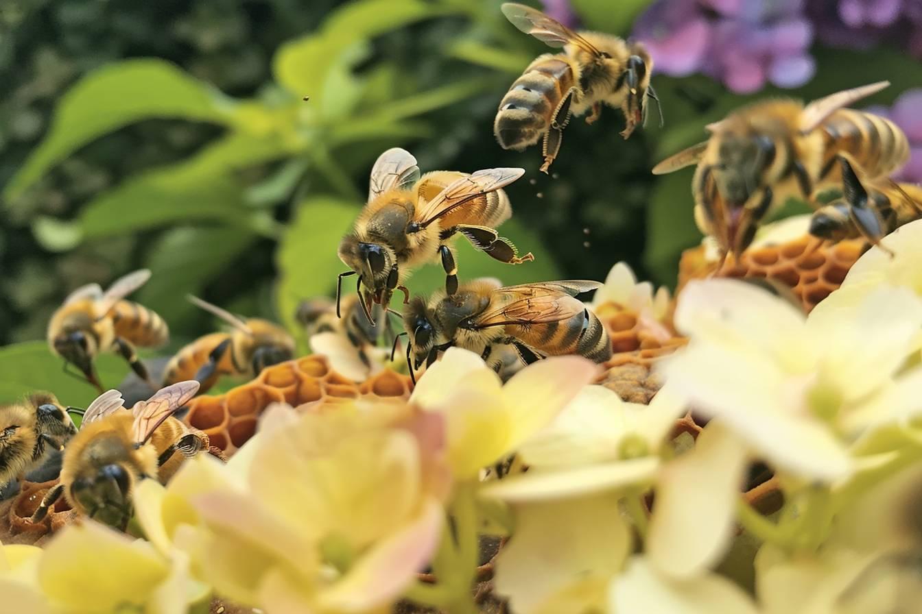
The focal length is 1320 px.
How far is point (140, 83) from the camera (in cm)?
18.1
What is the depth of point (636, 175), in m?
0.193
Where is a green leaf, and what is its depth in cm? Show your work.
Location: (118, 110)
Endpoints: (4, 190), (195, 79)
Size in the image = sqrt((195 - 4)^2 + (190 - 79)^2) = 221 px
True size: about 3.1 cm
Depth = focal length * true size / size in the image = 1320 * 3.1 / 221 = 18.5 cm
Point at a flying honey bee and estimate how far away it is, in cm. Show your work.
Location: (784, 160)
Endpoints: (691, 192), (890, 121)
Size in the image = sqrt((890 - 691)^2 + (192 - 121)^2) = 211 px
True size: about 1.2 cm
Depth = focal length * true size / size in the image = 1320 * 1.2 / 211 = 7.5 cm
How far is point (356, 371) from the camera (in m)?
0.095
